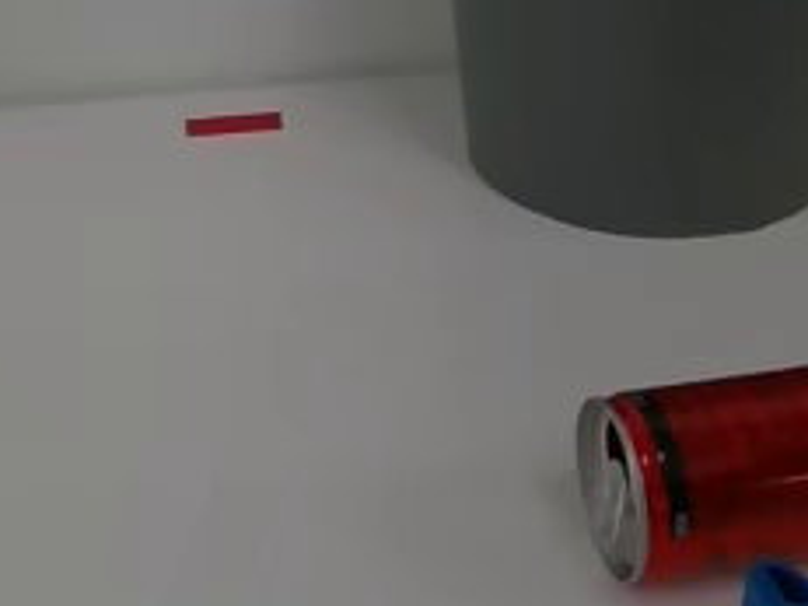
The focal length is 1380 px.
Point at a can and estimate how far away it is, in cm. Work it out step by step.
Location: (785, 464)
Opposite edges: (773, 373), (801, 557)
Size in pixels = √((801 - 773)² + (557 - 373)²) = 186 px
Actual size ≈ 5.0 cm
Distance = focal length × actual size / size in pixels = 1380 × 5.0 / 186 = 37.1 cm
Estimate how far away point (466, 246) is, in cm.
54.5
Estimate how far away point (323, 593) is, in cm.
38.9
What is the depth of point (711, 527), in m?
0.360
